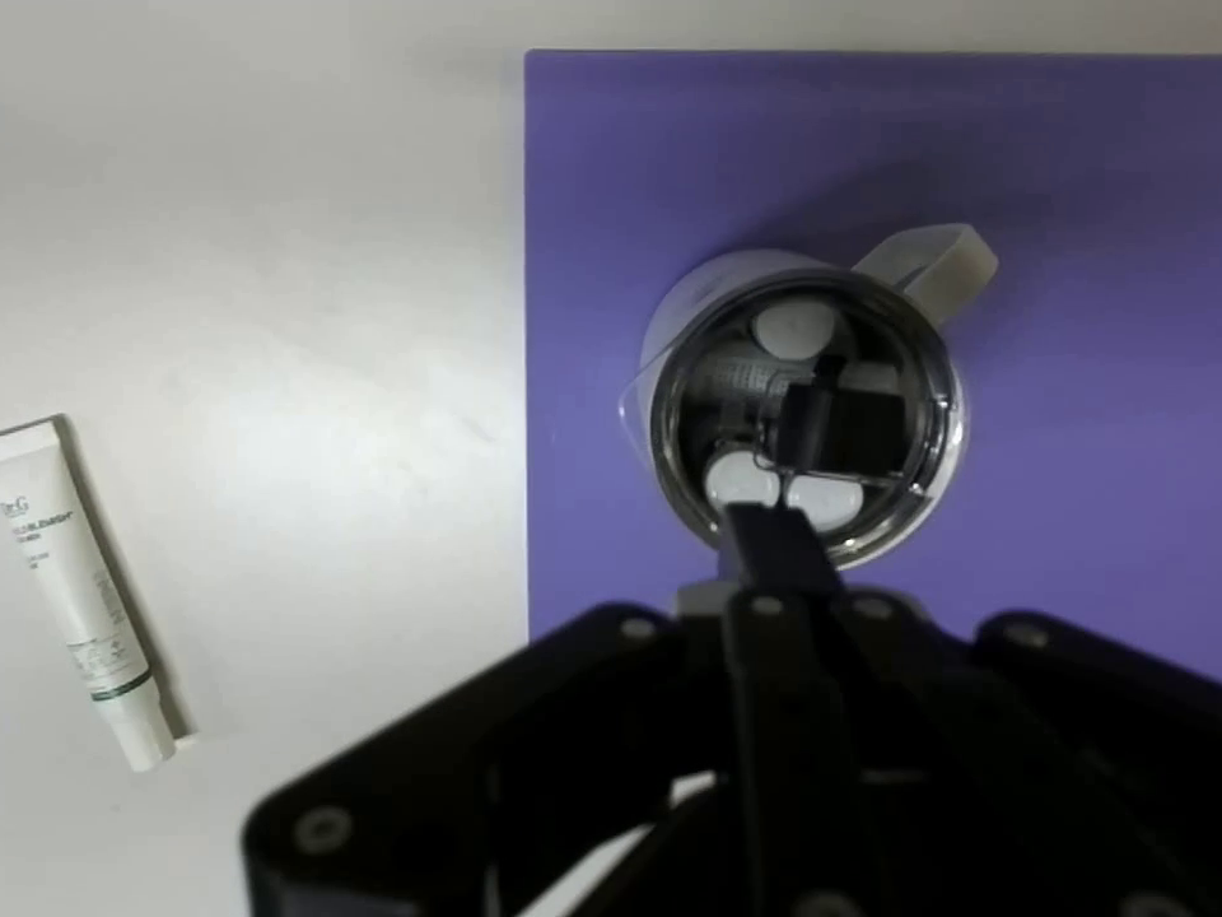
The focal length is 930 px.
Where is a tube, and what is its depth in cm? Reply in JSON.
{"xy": [75, 578], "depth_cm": 35.8}
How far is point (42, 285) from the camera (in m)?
0.342
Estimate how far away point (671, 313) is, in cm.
29.1
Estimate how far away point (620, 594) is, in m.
0.371
